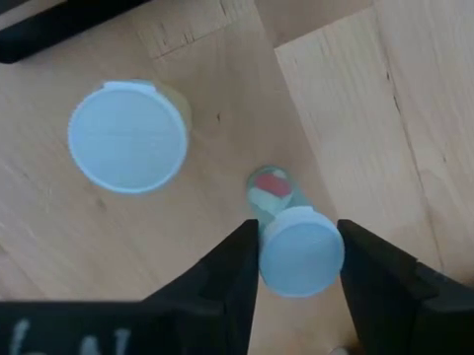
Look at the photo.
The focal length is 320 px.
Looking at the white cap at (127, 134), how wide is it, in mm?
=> I'd say 25 millimeters.
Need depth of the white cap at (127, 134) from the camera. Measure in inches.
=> About 2.8 inches.
